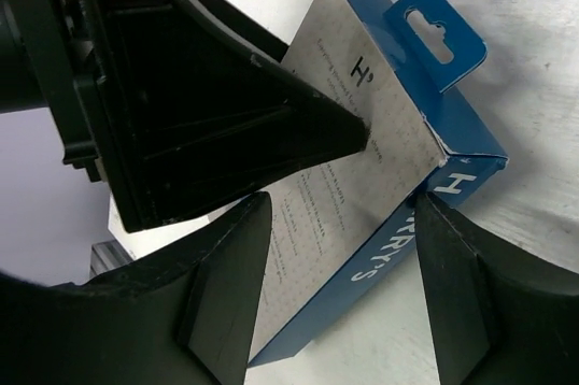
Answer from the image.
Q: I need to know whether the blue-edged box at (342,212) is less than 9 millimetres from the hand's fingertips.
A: No.
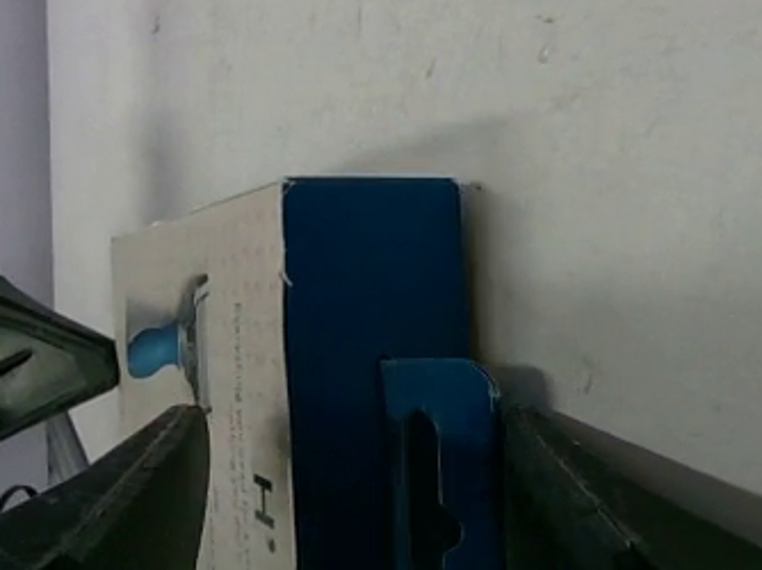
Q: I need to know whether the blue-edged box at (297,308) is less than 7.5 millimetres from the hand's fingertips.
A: No.
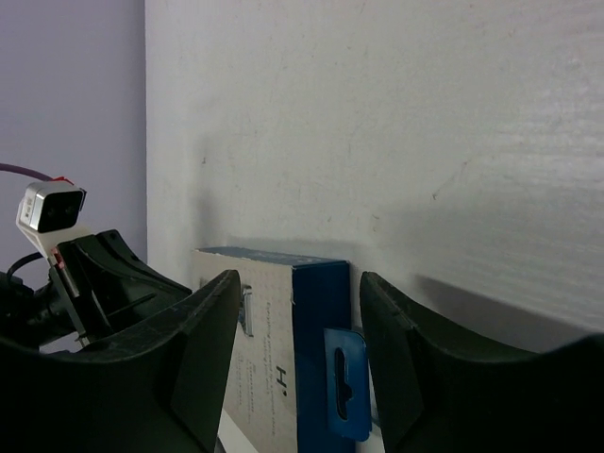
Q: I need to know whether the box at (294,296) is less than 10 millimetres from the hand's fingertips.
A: No.
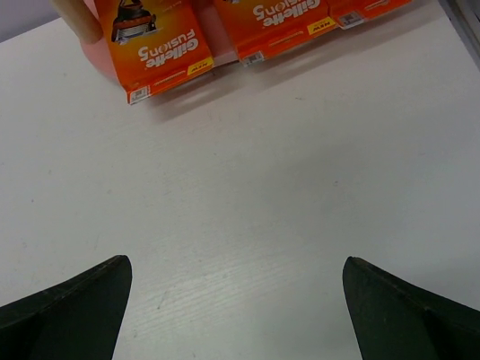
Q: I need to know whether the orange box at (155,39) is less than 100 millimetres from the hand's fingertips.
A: No.
